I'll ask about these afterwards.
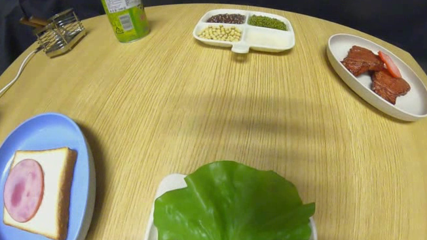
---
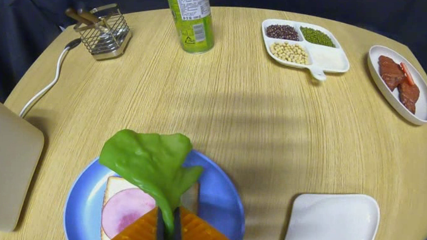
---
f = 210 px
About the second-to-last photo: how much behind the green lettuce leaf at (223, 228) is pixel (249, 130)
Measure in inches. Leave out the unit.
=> 4.1
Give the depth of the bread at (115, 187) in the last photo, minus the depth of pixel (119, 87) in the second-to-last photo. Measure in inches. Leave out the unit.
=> -3.5
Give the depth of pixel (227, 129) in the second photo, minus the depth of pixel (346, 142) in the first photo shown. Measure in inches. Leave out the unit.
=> 2.5
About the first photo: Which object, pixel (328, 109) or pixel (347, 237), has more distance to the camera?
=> pixel (328, 109)
